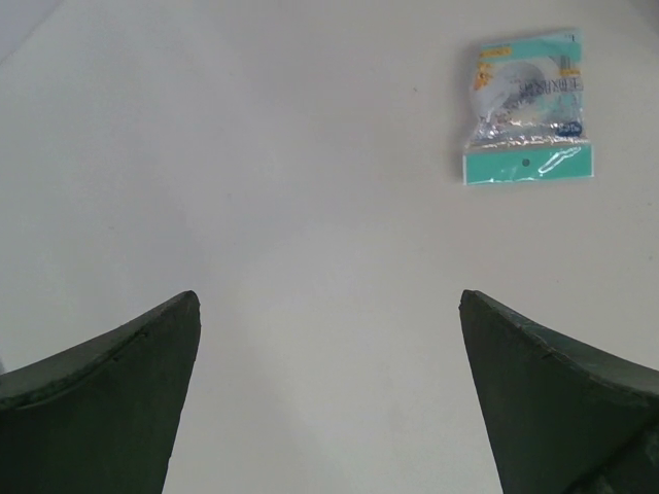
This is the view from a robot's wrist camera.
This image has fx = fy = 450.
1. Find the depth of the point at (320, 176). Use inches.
~13.0 inches
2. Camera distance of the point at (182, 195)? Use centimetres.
~36.7 centimetres
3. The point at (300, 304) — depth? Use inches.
~13.0 inches
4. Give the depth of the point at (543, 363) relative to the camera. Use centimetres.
~9.0 centimetres
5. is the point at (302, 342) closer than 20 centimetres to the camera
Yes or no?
no
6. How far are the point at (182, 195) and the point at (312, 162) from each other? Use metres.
~0.115 metres
